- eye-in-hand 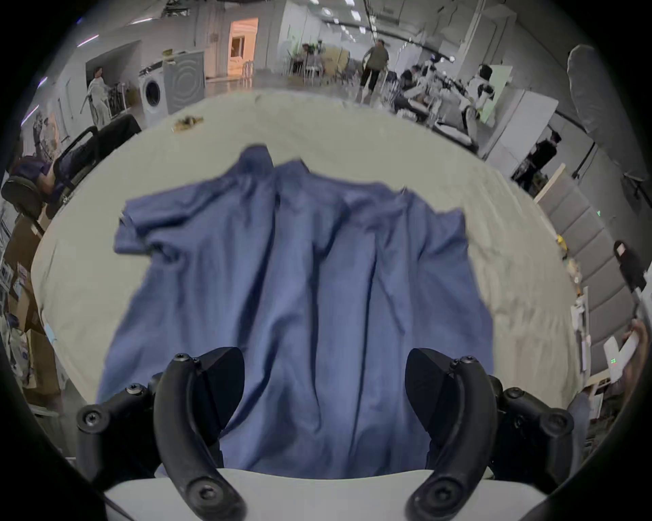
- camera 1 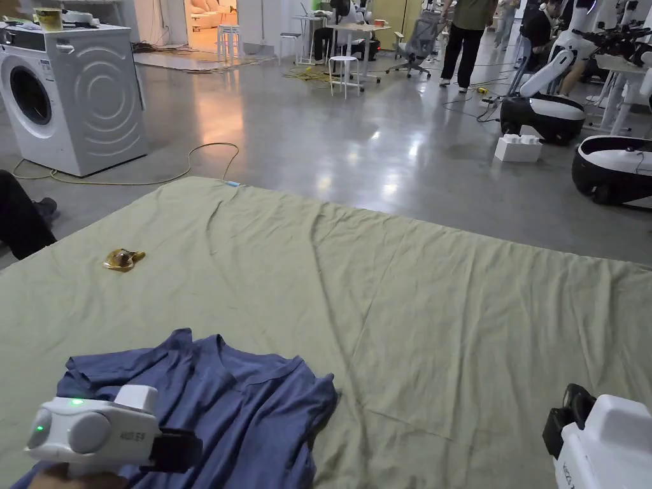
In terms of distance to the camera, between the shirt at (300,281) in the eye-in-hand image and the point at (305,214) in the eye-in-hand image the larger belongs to the point at (305,214) in the eye-in-hand image.
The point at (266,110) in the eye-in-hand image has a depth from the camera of 40cm.
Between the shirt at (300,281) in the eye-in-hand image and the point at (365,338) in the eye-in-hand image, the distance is 8cm.
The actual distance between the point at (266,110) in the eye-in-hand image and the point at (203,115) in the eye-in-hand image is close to 18cm.
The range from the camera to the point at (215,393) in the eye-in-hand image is 6cm.
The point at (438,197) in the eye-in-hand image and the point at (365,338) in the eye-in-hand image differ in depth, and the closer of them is the point at (365,338) in the eye-in-hand image.
